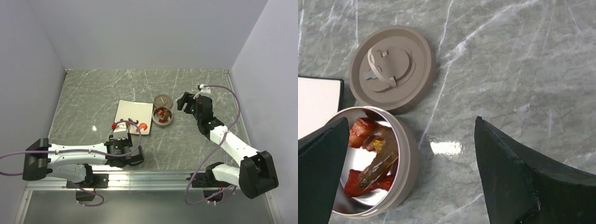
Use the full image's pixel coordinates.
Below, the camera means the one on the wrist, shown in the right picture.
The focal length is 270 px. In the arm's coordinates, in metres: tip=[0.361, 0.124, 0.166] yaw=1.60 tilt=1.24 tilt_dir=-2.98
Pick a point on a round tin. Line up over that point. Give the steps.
Round tin: pixel (407, 164)
Where the gripper would land: (468, 154)
Error right in the image ~ -0.052 m
Error up in the image ~ -0.013 m
Image right, in the arm's axes = (cos(yaw), sin(yaw)) = (cos(1.60), sin(1.60)) = (-0.029, 1.000)
Image up, in the arm's axes = (-sin(yaw), cos(yaw)) = (-1.000, -0.029)
Move = error right * image right + error up * image up = -0.052 * (-0.029, 1.000) + (-0.013) * (-1.000, -0.029) = (0.015, -0.052) m
Goal = tip + move = (0.361, 0.124) + (0.015, -0.052) = (0.376, 0.072) m
Distance to move = sqrt(0.015**2 + (-0.052)**2) = 0.054 m
Lined up already (within 0.02 m)? 0.054 >= 0.02, so no
